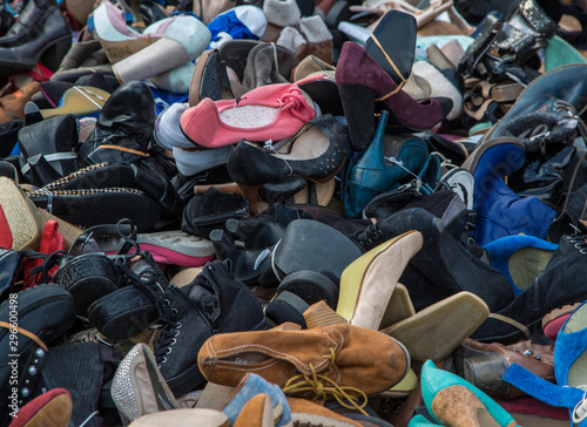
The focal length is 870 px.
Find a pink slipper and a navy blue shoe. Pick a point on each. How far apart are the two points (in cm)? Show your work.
Pink slipper: at (248, 116), depth: about 141.3 cm
Navy blue shoe: at (501, 196), depth: about 141.5 cm
Gap in the image plane: about 43.3 cm
Depth gap = 141.5 - 141.3 = 0.2 cm
Total distance = sqrt(gap in the image plane^2 + depth gap^2) = sqrt(43.3^2 + 0.2^2) = 43.3 cm
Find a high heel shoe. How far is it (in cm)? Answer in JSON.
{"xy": [294, 155], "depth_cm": 140.1}
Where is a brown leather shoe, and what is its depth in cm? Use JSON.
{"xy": [308, 359], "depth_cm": 101.0}
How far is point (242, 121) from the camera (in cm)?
139.8
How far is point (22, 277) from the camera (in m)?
1.186
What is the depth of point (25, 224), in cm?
120.5
